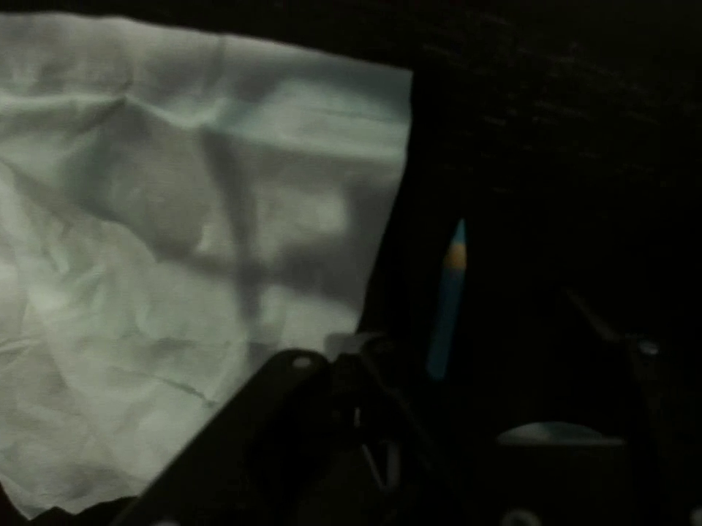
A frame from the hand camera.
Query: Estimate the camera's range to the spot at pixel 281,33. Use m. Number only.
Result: 0.131
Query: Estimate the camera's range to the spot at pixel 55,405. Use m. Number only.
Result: 0.196
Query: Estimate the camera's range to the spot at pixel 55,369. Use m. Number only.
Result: 0.186
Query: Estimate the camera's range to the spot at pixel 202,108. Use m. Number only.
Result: 0.130
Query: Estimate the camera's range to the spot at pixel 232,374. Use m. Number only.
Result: 0.175
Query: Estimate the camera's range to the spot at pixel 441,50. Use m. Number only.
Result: 0.131
